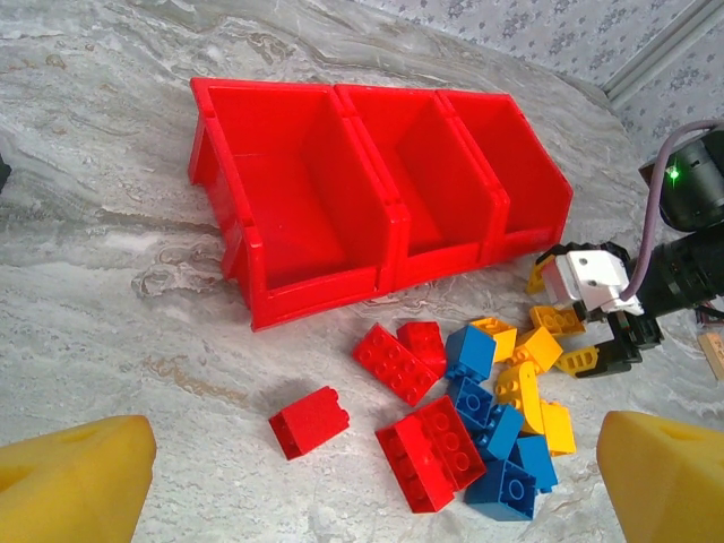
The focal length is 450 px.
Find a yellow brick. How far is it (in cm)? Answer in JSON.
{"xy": [496, 328], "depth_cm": 41.8}
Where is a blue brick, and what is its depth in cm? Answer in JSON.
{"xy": [468, 347], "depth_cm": 37.6}
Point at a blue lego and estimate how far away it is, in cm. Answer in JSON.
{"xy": [503, 494], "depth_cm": 32.2}
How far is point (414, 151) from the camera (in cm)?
47.1
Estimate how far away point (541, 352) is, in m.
0.411
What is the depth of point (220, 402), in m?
0.300
